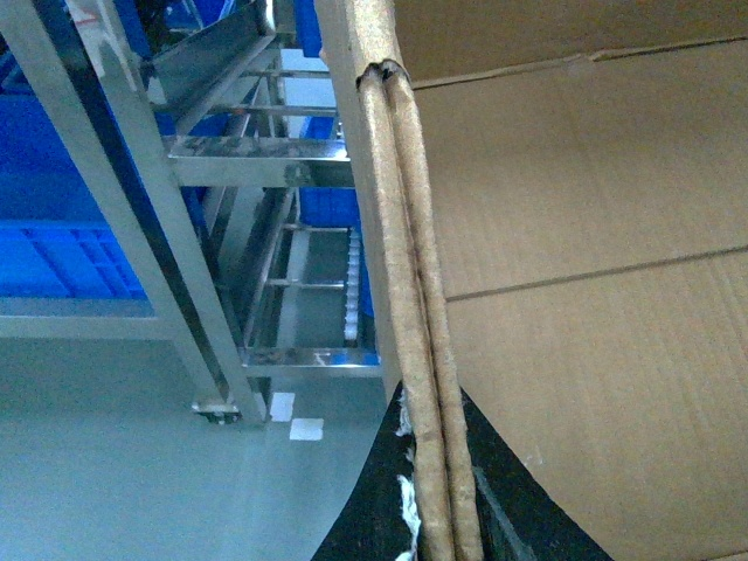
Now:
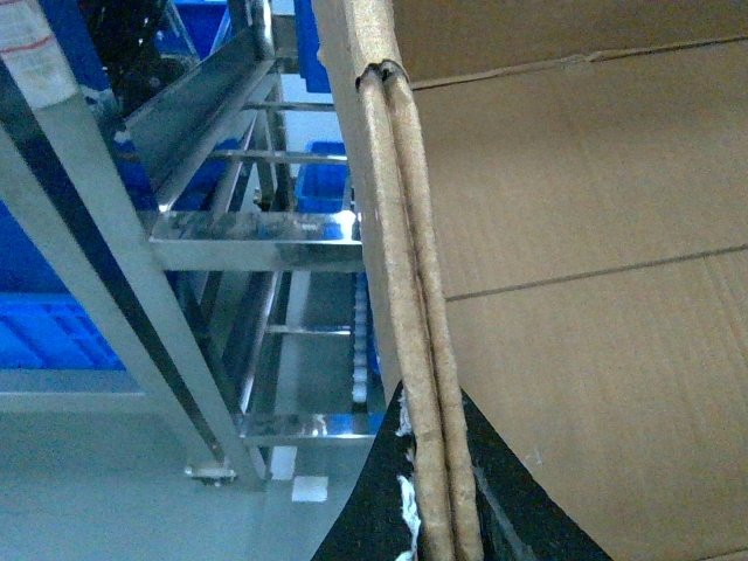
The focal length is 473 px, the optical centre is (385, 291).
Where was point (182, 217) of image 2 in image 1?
[196, 140]
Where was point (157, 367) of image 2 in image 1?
[171, 287]
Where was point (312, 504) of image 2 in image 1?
[308, 442]
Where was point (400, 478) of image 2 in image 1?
on the gripper
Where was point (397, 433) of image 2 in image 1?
on the gripper
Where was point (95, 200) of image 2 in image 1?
[126, 118]
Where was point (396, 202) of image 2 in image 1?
moved
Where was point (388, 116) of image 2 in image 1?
moved
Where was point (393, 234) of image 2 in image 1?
moved
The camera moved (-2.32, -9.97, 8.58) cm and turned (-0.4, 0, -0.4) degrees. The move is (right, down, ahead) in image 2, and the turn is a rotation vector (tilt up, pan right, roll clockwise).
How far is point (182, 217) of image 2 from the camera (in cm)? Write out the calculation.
Match in image 1: (196, 140)
Lens distortion: small
With the camera's turn undone = (196, 140) rotated by (0.4, 0, 0.4) degrees = (197, 135)
Shift in y = 135 - 217 = -82 px
Pixels from centre = 135 - 291 = -156 px
Depth = (focal length * move down - pixels from centre * move ahead) / shift = (473 * (-9.97) - (-156) * 8.58) / (-82) = (-4715.81 - (-1338.48)) / (-82) = -3377.33 / (-82) = 41.2 cm
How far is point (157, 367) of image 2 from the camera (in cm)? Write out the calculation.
Match in image 1: (171, 287)
Lens distortion: small
With the camera's turn undone = (171, 287) rotated by (0.4, 0, 0.4) degrees = (171, 282)
Shift in y = 282 - 367 = -85 px
Pixels from centre = 282 - 291 = -9 px
Depth = (focal length * move down - pixels from centre * move ahead) / shift = (473 * (-9.97) - (-9) * 8.58) / (-85) = (-4715.81 - (-77.22)) / (-85) = -4638.59 / (-85) = 54.6 cm
